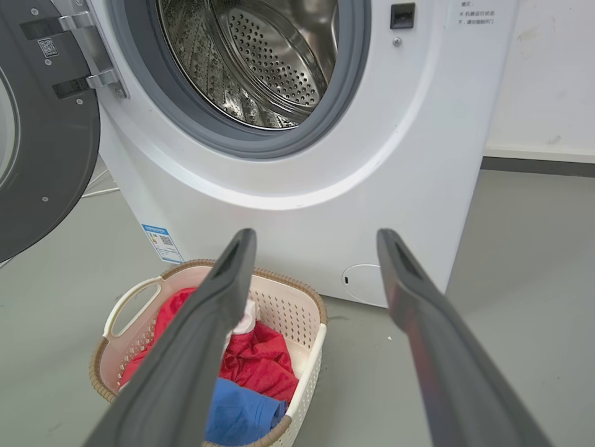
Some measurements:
How far is it from the point at (x=204, y=38) over to the point at (x=186, y=204)? Answer in centimetres. About 40.1 cm
How far is it from the point at (x=591, y=188) over to the point at (x=295, y=339)? Answer in centimetres. About 89.0 cm
How far is it from the point at (x=188, y=55) over to the point at (x=217, y=73)? Answer in centimetres. About 7.7 cm
The point at (x=295, y=339) is less than 81 cm from camera, true? Yes or no? Yes
So is the point at (x=217, y=73) further from the camera than 44 cm, would you say? Yes or no? Yes
Which sits in front relative to the camera, the point at (x=499, y=316) or the point at (x=204, y=38)? The point at (x=499, y=316)
which is nearer, the point at (x=188, y=55) or the point at (x=186, y=204) The point at (x=186, y=204)
